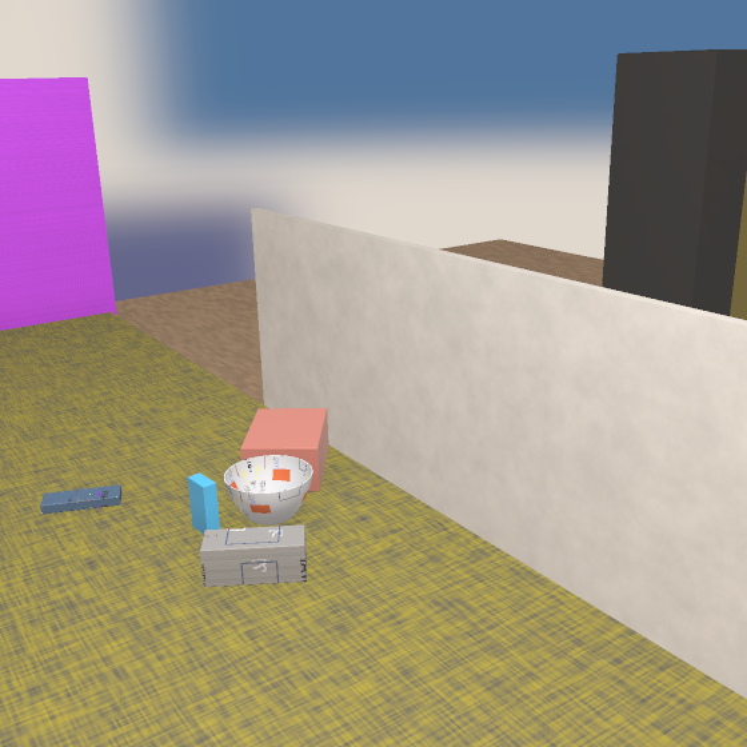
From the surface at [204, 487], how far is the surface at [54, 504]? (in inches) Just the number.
8.0

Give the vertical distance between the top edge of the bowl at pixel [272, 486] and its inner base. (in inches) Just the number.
1.7

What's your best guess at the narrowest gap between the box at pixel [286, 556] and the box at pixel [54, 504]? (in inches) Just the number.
7.3

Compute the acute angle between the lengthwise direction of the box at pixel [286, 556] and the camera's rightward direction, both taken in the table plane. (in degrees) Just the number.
4

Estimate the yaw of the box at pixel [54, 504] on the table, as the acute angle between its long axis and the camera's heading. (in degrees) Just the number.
78

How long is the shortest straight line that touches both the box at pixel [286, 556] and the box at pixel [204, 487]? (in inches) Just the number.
2.2

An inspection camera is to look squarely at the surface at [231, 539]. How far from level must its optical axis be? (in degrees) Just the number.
90

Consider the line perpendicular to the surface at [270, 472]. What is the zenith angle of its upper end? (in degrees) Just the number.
68

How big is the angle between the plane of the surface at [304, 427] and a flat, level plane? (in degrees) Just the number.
0

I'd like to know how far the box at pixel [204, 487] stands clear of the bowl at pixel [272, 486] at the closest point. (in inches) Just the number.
0.7

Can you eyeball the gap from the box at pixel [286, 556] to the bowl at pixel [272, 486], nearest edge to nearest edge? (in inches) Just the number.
2.2

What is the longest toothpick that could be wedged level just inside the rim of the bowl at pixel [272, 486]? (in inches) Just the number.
3.8

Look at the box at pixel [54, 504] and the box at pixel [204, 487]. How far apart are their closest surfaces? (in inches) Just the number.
4.3

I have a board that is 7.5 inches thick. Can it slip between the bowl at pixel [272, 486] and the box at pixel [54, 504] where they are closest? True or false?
false

